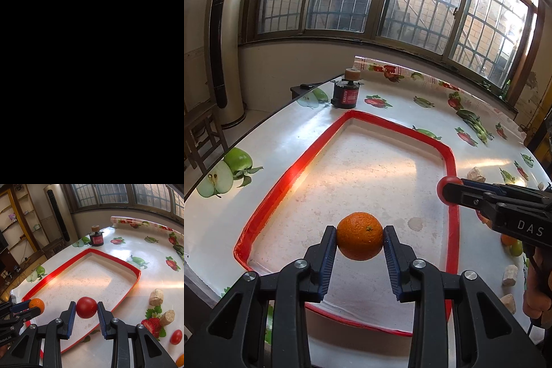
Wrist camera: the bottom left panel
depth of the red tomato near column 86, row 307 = 10.7 cm
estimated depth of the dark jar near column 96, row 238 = 34.7 cm
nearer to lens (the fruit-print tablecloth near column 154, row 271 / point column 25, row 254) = the fruit-print tablecloth near column 154, row 271
